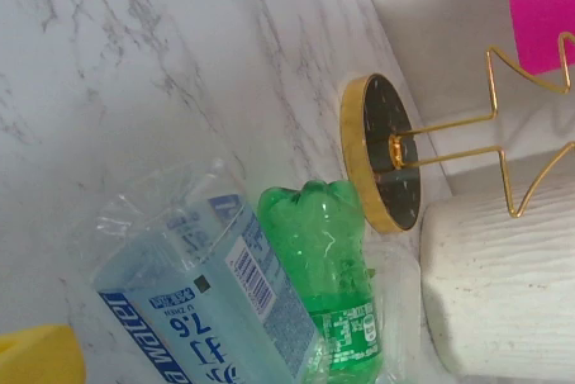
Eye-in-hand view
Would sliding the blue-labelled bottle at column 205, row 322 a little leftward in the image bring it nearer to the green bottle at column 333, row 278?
no
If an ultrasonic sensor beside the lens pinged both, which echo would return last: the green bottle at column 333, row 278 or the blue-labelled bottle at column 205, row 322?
the green bottle
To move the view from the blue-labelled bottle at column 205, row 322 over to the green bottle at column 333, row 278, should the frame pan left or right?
right
